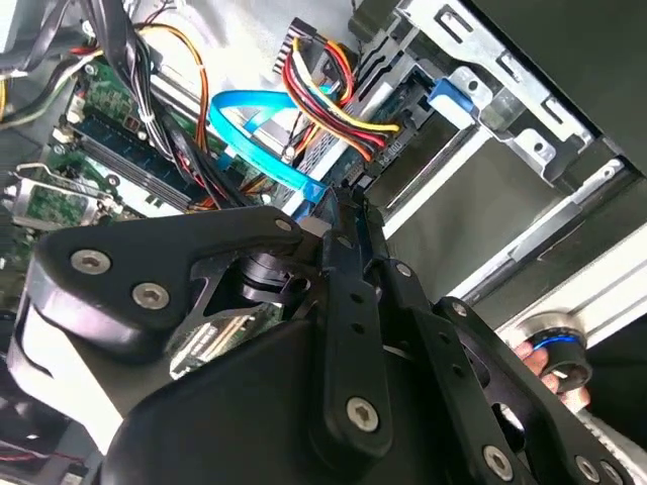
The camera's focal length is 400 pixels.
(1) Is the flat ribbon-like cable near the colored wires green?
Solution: No, it's blue.
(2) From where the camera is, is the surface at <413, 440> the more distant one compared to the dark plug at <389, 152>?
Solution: No.
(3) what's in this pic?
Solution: A black robot gripper in front of the opened inside of a desktop computer, with a person's hand off to the right.
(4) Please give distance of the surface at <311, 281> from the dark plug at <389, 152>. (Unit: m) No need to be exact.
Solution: 0.06 m.
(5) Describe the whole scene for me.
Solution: A black robotic gripper with metal screws reaches over an open computer case full of cables and green circuit boards. A flat blue cable and a bundle of red, yellow and black wires run into the metal drive area. On the right, a person's fingers are next to a dark round device with a blue glowing ring.
